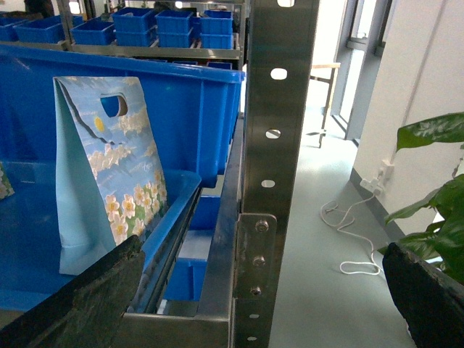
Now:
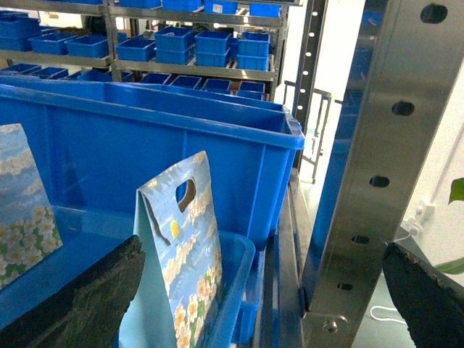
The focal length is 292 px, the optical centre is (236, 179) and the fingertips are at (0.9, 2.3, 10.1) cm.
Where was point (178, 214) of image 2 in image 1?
[104, 115]
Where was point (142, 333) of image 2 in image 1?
[82, 226]
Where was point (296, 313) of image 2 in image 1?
[233, 218]
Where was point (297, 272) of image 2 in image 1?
[238, 192]
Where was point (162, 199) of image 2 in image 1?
[82, 93]
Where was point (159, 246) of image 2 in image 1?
[82, 133]
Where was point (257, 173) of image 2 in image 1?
[198, 109]
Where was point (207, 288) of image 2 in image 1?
[148, 199]
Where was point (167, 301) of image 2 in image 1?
[96, 186]
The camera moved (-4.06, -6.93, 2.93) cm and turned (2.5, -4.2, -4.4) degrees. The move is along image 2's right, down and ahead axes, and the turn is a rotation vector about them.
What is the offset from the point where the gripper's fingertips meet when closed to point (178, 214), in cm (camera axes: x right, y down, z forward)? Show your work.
Match in image 1: (104, 115)
Lens distortion: small
Corrected for the turn = (104, 115) rotated by (-2.5, 4.2, 4.4) degrees = (135, 121)
Shift in y = 121 − 214 = -93 px
Pixels from centre = 121 − 179 = -58 px
Depth = (focal length × move down − pixels from centre × move ahead) / shift = (292 × (-6.93) − (-58) × 2.93) / (-93) = (-2023.56 − (-169.94)) / (-93) = -1853.62 / (-93) = 19.9 cm
Right of the camera = (x − centre x) × depth / focal length = (178 − 236) × 19.9 / 292 = -4.0 cm
Down from the camera = (y − centre y) × depth / focal length = (214 − 179) × 19.9 / 292 = 2.4 cm
Offset = (right, down, depth) − fingertips = (-4.0, 2.4, 19.9) − (0.9, 2.3, 10.1) = (-4.9, 0.1, 9.8) cm
Between the fingers? no
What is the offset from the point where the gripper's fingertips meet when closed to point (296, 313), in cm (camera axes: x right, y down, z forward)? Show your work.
Match in image 1: (233, 218)
Lens distortion: small
Corrected for the turn = (233, 218) rotated by (-2.5, 4.2, 4.4) degrees = (251, 232)
Shift in y = 232 − 313 = -81 px
Pixels from centre = 232 − 179 = 53 px
Depth = (focal length × move down − pixels from centre × move ahead) / shift = (292 × (-6.93) − 53 × 2.93) / (-81) = (-2023.56 − 155.29) / (-81) = -2178.85 / (-81) = 26.9 cm
Right of the camera = (x − centre x) × depth / focal length = (296 − 236) × 26.9 / 292 = 5.5 cm
Down from the camera = (y − centre y) × depth / focal length = (313 − 179) × 26.9 / 292 = 12.3 cm
Offset = (right, down, depth) − fingertips = (5.5, 12.3, 26.9) − (0.9, 2.3, 10.1) = (4.6, 10.0, 16.8) cm
Between the fingers? no
